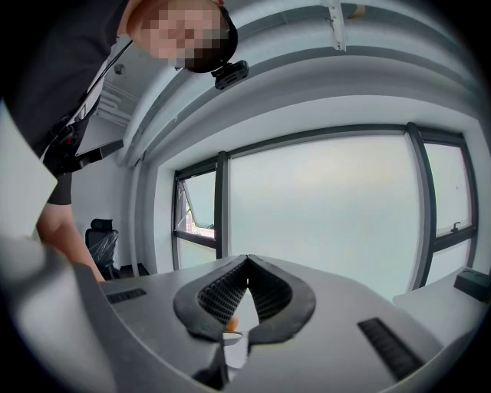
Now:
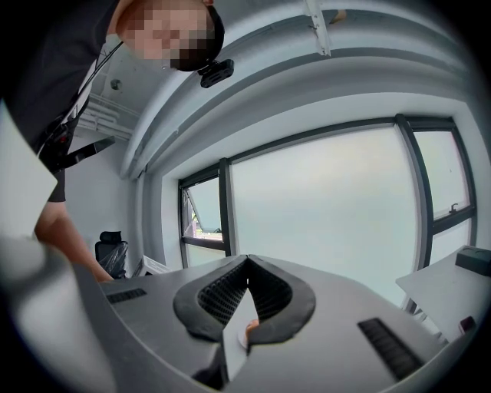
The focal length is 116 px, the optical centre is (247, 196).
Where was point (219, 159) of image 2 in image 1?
[217, 152]
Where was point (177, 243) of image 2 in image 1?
[169, 237]
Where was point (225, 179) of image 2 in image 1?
[222, 174]
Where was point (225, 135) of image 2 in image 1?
[226, 126]
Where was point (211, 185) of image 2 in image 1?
[208, 179]
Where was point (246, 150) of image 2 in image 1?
[247, 145]
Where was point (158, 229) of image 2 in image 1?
[150, 220]
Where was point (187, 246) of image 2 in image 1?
[179, 240]
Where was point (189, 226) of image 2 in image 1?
[183, 219]
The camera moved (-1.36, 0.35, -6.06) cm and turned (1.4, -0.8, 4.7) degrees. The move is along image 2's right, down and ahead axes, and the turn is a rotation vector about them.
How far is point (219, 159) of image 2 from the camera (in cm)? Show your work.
Same point in image 1: (217, 152)
Lens distortion: small
With the camera's turn undone = (217, 152) rotated by (-1.4, 0.8, -4.7) degrees = (216, 158)
Disparity in x = 216 - 219 = -3 px, too small to triangulate
Depth by eye ≈ 113.1 cm
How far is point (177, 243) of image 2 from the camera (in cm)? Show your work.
Same point in image 1: (169, 237)
Lens distortion: too large to triangulate
Depth by eye ≈ 137.4 cm
